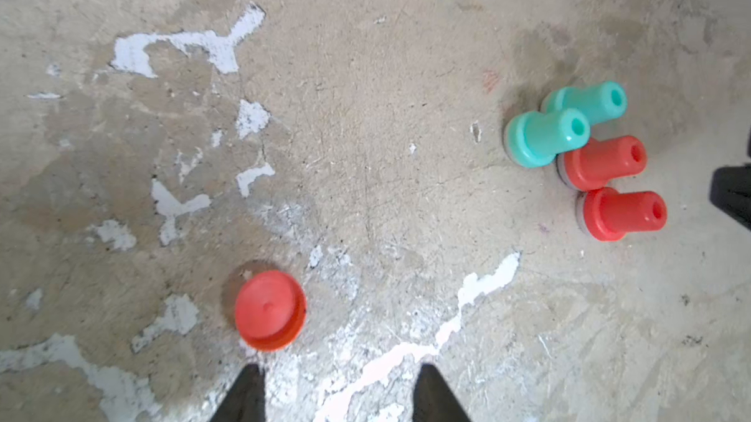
Left or right: which way must the jaws travel to line up with the red cap at pixel x=271, y=300? left
Tell me whether the jaws would still fall short of the red cap at pixel x=271, y=300 once pushed 3 centimeters along their axis. (yes/no) yes
